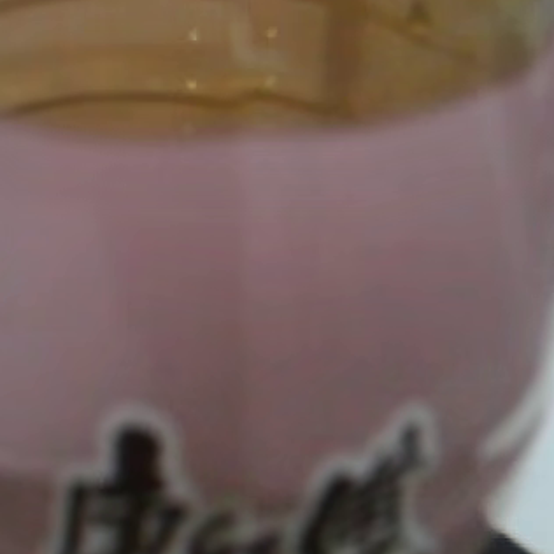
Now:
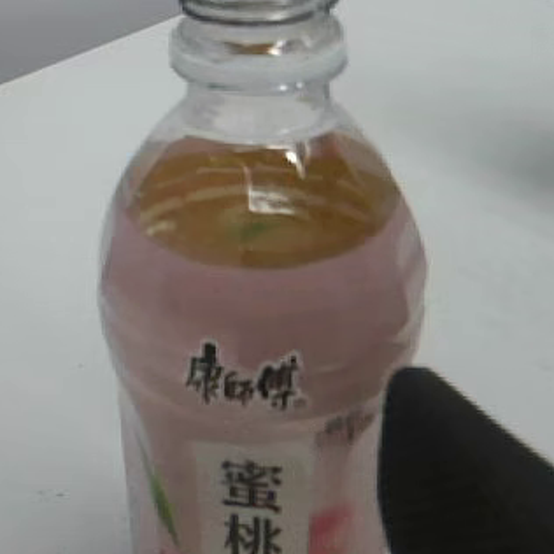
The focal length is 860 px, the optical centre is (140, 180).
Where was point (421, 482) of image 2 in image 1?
on the gripper
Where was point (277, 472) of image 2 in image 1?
out of view
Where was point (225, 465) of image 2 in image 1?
out of view
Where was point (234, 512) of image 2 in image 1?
out of view
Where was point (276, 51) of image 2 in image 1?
out of view
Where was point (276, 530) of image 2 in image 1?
out of view
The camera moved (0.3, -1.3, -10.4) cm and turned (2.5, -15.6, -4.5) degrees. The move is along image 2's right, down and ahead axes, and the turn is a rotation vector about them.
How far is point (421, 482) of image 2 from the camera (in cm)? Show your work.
Same point in image 1: it moves with the camera, so can't triangulate
Estimated depth: about 10.4 cm
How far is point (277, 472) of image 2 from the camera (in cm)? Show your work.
Same point in image 1: out of view, so can't triangulate
Estimated depth: about 15.8 cm
